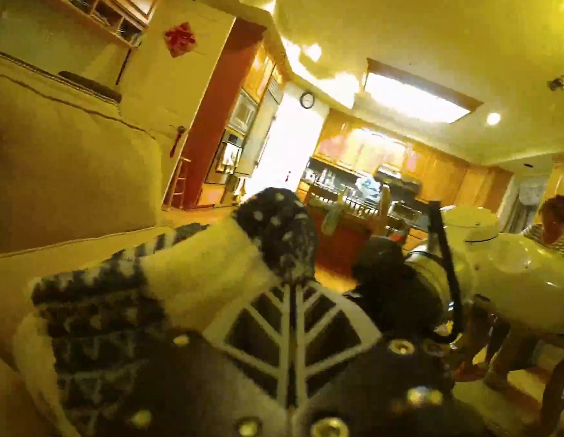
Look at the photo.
The point at (101, 8) has a depth from the camera of 1.85 m.
The point at (497, 395) has a depth from the camera of 1.81 m.
Relative to the camera, the point at (243, 370) sits at a depth of 0.07 m.
The point at (490, 82) is at a depth of 3.03 m.
